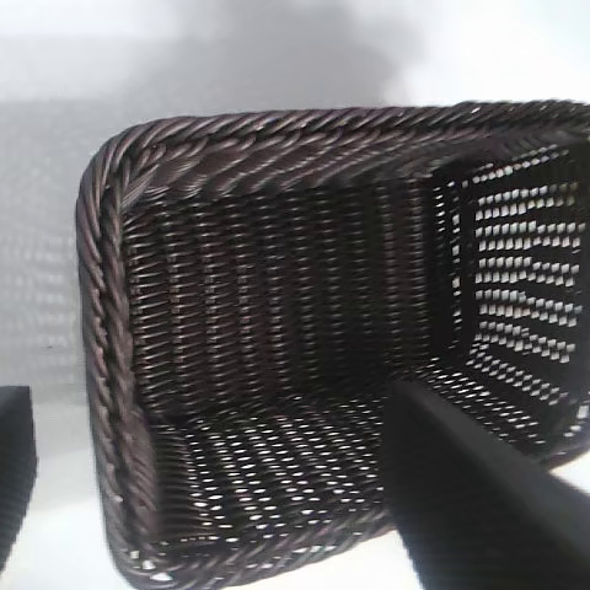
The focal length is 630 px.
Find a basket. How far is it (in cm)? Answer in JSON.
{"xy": [284, 263], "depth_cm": 35.6}
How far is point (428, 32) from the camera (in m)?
0.390
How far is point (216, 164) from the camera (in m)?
0.266
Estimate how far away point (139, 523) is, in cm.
24.5
